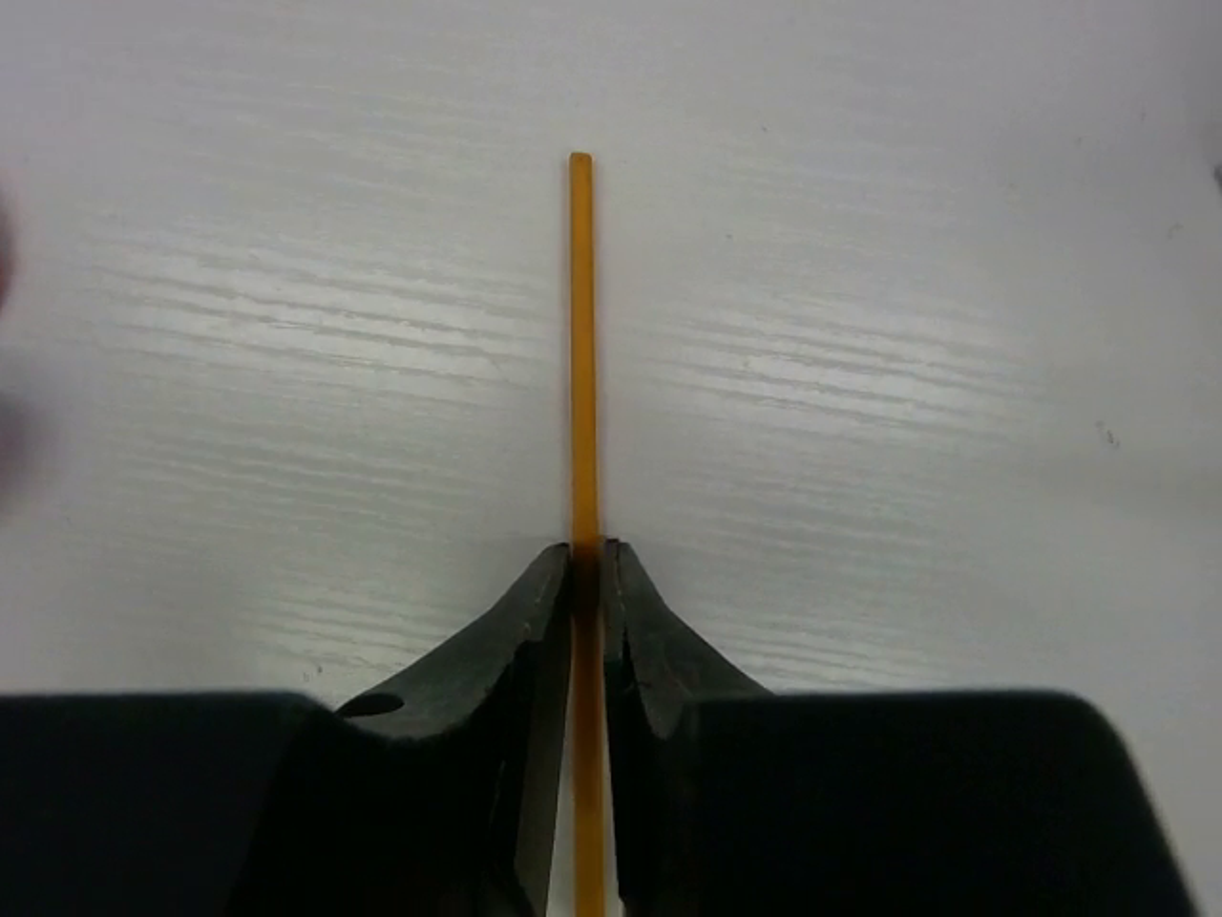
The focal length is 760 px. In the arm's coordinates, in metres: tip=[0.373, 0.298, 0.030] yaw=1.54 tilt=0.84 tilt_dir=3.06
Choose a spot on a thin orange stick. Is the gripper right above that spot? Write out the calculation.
Thin orange stick: at (587, 530)
Where the gripper would land: (588, 561)
Error right in the picture ≈ 0.000 m
Error up in the picture ≈ 0.006 m
Picture right, in the arm's axes = (cos(yaw), sin(yaw)) = (cos(1.54), sin(1.54)) = (0.031, 1.000)
Picture up, in the arm's axes = (-sin(yaw), cos(yaw)) = (-1.000, 0.031)
Move = error right · picture right + error up · picture up = 0.000 · (0.031, 1.000) + 0.006 · (-1.000, 0.031) = (-0.006, 0.000) m
New position = tip + move = (0.373, 0.298) + (-0.006, 0.000) = (0.367, 0.298) m
Length of the move = √((-0.006)² + 0.000²) = 0.006 m
Lined up (within 0.02 m)? 0.006 < 0.02, so yes
